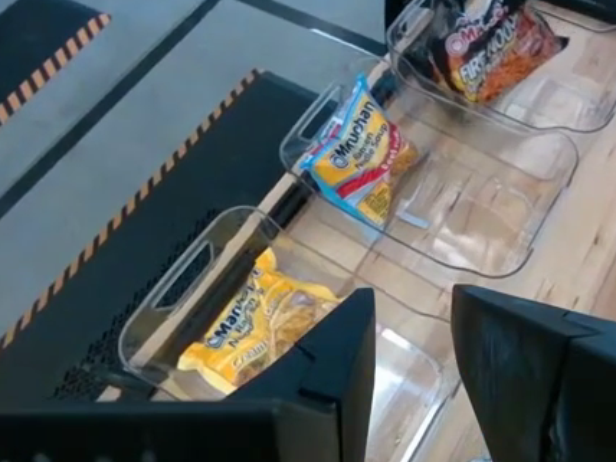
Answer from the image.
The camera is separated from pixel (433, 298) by 47.7cm.
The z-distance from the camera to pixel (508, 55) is 48.0cm.
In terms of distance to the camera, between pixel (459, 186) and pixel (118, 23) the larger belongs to pixel (118, 23).
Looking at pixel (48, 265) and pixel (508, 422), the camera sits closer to pixel (508, 422).
